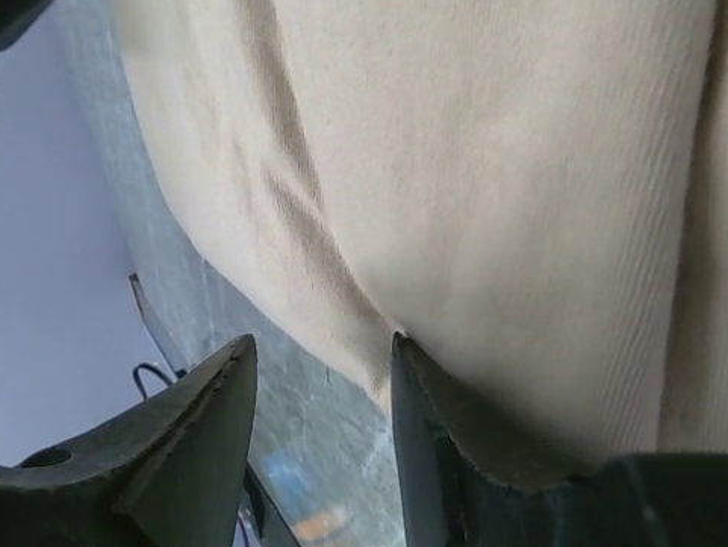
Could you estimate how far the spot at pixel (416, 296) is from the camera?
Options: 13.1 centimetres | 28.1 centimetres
13.1 centimetres
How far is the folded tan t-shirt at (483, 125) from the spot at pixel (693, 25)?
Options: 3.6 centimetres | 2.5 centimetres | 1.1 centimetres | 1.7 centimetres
3.6 centimetres
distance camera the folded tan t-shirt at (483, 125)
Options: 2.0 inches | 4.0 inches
4.0 inches
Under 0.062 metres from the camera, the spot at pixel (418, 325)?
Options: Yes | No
No
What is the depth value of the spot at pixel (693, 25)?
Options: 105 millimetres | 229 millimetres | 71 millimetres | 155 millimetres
71 millimetres
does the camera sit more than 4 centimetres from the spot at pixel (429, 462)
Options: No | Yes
Yes
